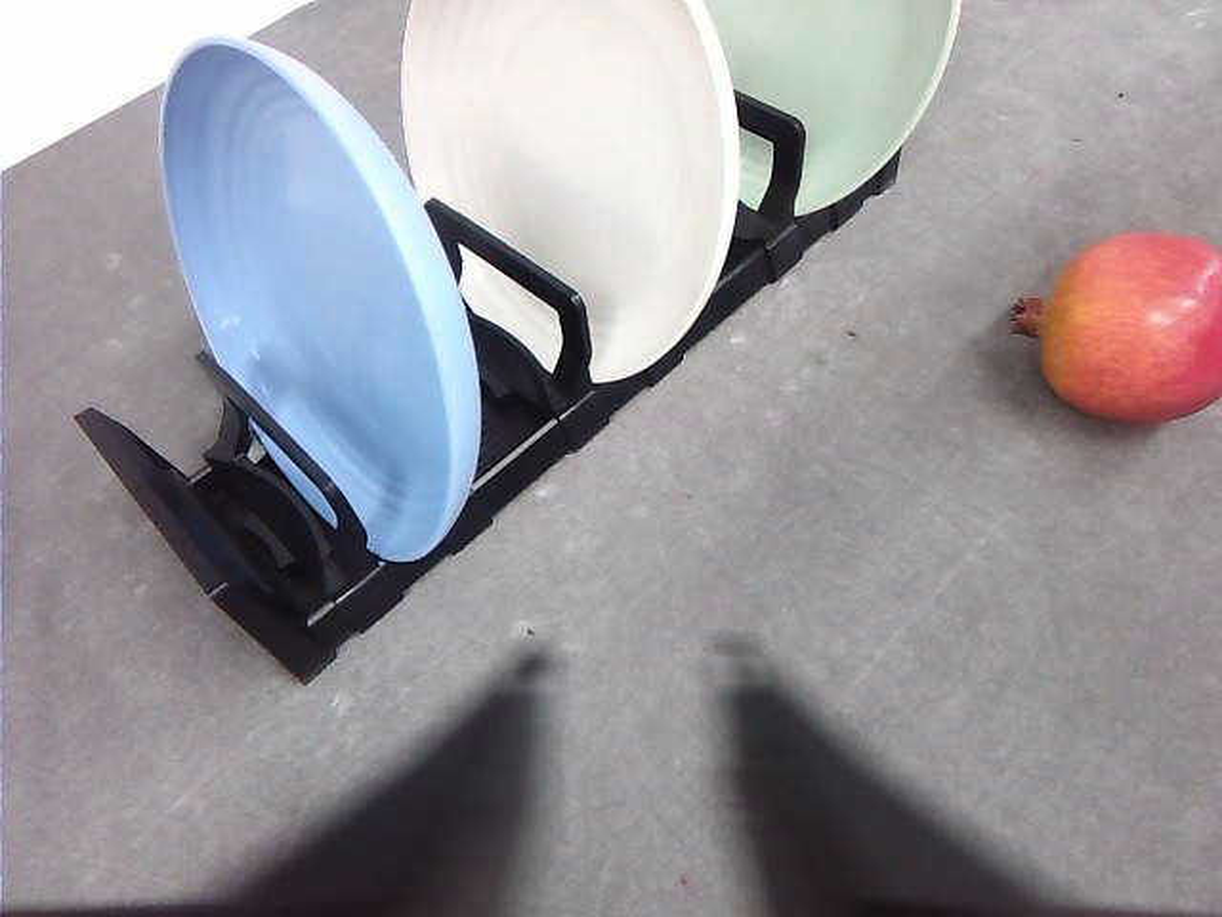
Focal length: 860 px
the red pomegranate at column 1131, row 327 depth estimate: 34.4 cm
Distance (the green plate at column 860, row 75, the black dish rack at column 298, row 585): 35.4 cm
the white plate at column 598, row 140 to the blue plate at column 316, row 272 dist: 13.5 cm
